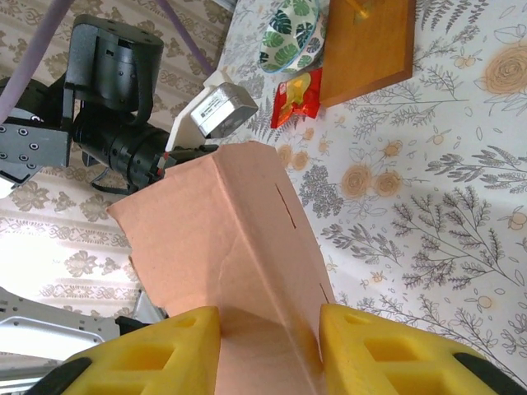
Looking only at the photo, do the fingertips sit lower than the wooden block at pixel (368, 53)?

Yep.

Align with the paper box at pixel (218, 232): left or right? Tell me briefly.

Left, I think.

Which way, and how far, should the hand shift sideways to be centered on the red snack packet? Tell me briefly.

Around 4.7 cm right.

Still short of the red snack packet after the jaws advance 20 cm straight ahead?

Yep

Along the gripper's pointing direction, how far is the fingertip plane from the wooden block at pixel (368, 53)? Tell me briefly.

The wooden block at pixel (368, 53) is 34.2 cm ahead.

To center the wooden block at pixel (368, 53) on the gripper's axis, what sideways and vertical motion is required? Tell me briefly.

Go 12.2 cm right and 6.7 cm up.

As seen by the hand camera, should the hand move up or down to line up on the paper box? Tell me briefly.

I'd say up.

